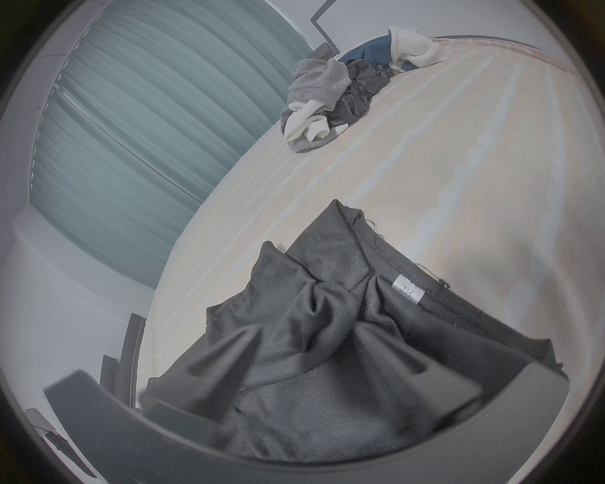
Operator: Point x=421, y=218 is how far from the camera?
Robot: Approximately 10.1 cm
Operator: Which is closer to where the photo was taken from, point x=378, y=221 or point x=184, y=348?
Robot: Point x=378, y=221
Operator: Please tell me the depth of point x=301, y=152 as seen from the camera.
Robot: Approximately 30.1 cm
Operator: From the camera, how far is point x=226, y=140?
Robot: Approximately 117.6 cm
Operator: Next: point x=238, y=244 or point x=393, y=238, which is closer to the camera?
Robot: Point x=393, y=238
